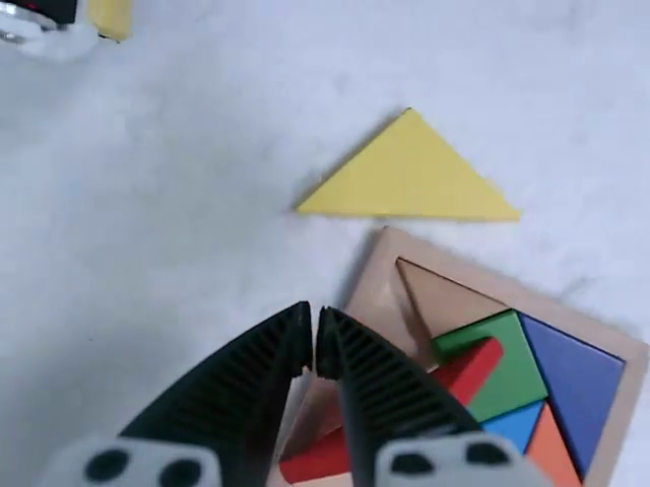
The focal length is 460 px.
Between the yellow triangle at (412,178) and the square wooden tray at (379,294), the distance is 5.0 centimetres.
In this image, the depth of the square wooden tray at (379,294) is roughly 18.7 centimetres.
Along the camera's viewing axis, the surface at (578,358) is 17.9 centimetres out.
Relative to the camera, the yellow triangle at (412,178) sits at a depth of 18.9 centimetres.
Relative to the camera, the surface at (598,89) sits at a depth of 20.9 centimetres.
